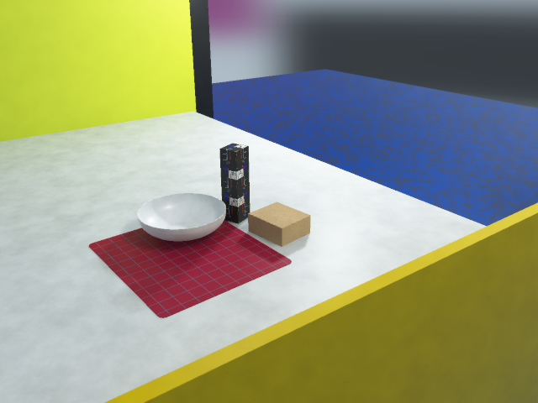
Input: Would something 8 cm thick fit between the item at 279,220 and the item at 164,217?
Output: no
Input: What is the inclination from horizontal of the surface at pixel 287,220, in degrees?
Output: roughly 1°
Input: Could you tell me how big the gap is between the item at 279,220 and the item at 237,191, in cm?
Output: roughly 4 cm
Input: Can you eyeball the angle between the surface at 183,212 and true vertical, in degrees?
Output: roughly 58°
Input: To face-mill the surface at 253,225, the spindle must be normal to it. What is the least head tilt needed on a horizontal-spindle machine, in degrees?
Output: roughly 0°
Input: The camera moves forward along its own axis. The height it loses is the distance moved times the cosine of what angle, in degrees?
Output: roughly 66°
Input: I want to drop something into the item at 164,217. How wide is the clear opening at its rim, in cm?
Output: roughly 19 cm
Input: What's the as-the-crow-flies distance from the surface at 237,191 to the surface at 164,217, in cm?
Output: roughly 18 cm
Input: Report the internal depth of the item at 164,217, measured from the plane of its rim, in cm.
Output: roughly 5 cm
